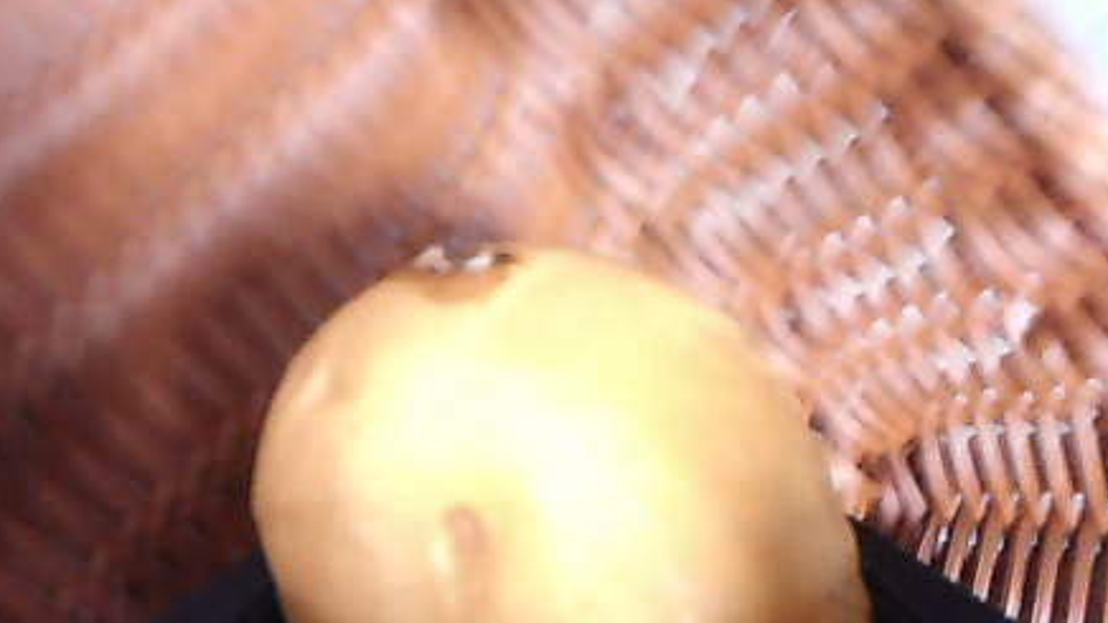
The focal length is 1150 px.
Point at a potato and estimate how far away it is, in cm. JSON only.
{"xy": [560, 545], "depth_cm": 8.8}
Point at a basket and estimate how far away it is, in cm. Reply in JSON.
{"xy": [146, 39], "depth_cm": 17.5}
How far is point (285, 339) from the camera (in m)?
0.194
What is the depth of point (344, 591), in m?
0.094
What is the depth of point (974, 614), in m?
0.104
